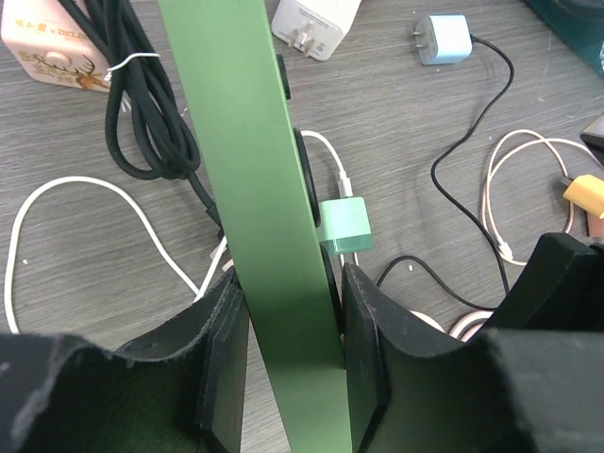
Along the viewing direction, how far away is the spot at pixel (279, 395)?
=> 13.2 centimeters
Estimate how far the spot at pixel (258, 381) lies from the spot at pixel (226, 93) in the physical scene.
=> 24.6 centimeters
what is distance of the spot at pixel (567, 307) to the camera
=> 15.3 centimeters
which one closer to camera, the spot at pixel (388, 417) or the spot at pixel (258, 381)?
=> the spot at pixel (388, 417)
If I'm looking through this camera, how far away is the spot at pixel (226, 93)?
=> 10.2 centimeters
